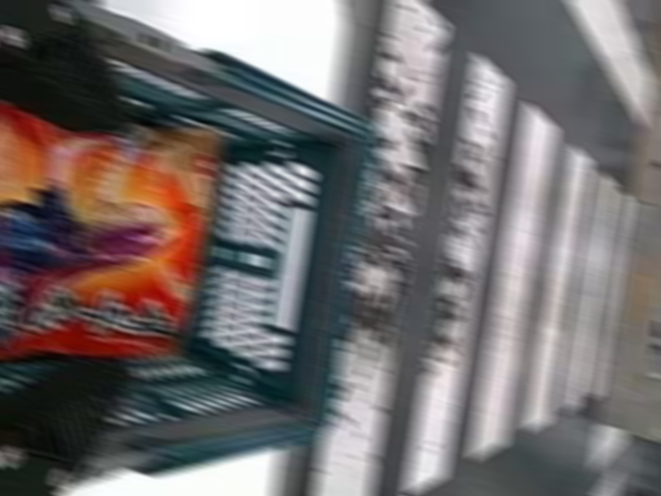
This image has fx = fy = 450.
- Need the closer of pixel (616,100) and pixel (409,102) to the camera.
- Pixel (409,102)
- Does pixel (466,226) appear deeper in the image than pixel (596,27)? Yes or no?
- No
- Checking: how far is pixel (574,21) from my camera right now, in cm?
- About 330 centimetres
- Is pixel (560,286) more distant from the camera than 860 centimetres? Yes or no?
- No
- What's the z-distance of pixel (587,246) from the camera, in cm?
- About 423 centimetres
